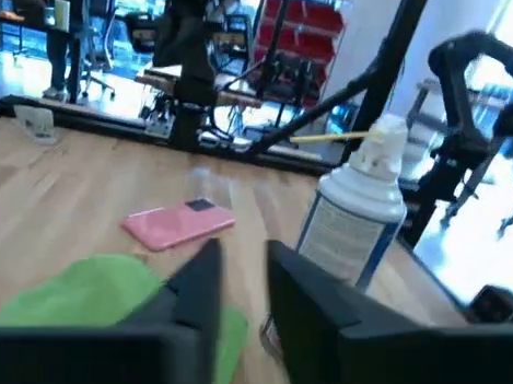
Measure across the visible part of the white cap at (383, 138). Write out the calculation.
Actual size ≈ 4.3 cm
Endpoints: (371, 175), (391, 115)
Apparent size = √((391 - 371)² + (175 - 115)²) = 63 px
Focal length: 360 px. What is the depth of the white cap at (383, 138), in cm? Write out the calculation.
Depth = focal length × actual size / apparent size = 360 × 4.3 / 63 = 24.6 cm
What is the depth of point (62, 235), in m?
0.395
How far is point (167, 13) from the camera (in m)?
0.466
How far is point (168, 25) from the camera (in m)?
0.473
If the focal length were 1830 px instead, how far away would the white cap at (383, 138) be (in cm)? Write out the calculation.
Depth = focal length × actual size / apparent size = 1830 × 4.3 / 63 = 124.9 cm
